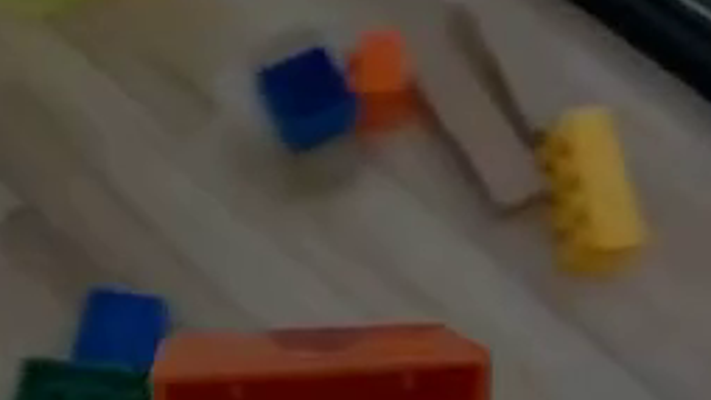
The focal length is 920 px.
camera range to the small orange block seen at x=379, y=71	38.7 cm
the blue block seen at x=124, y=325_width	3.4 cm
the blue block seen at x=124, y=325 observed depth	36.6 cm
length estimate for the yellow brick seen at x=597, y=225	6.8 cm
